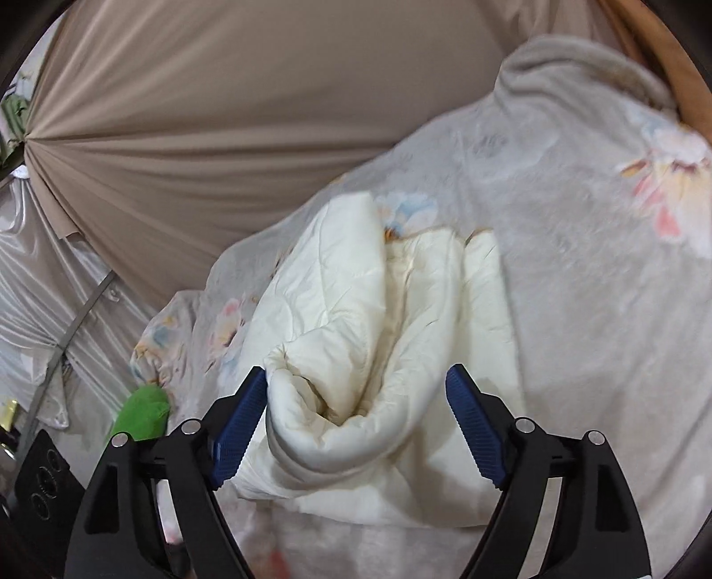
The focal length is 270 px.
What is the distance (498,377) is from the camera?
0.171 m

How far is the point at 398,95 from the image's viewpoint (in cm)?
44.8

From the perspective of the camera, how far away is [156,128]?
1.365 ft

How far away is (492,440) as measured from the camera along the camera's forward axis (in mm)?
68

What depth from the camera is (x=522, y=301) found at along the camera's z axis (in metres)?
0.223

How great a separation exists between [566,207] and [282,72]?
53.0 cm

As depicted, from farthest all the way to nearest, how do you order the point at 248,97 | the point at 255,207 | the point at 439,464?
the point at 255,207
the point at 248,97
the point at 439,464

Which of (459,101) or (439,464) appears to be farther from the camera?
(459,101)

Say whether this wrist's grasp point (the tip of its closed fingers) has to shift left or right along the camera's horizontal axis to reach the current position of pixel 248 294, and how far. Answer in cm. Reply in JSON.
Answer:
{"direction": "left", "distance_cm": 25.9}

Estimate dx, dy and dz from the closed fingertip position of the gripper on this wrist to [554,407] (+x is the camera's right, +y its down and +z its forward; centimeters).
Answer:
(14.1, 4.2, 2.4)

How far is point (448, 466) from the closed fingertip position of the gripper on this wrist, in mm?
93

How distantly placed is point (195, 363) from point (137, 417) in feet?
0.833

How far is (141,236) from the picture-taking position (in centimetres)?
67.7

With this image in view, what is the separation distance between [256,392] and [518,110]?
1.767 ft

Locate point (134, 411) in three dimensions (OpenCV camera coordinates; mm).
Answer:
(-631, 315, 537)

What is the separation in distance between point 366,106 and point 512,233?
1.343ft

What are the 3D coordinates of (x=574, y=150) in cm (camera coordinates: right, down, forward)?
(29.9, -20.6, 25.3)

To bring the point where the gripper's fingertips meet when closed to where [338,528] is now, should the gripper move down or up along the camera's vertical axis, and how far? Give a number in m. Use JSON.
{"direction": "down", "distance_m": 0.173}

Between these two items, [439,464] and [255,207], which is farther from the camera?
[255,207]

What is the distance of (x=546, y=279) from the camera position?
216 millimetres

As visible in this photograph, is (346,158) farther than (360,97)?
Yes

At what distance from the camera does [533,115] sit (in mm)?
314

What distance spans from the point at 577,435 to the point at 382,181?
0.494 metres

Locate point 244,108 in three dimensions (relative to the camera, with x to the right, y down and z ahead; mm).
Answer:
(-235, -395, 435)

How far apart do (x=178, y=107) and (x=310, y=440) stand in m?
0.665

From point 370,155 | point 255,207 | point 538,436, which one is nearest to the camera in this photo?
point 538,436

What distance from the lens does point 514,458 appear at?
5.9cm
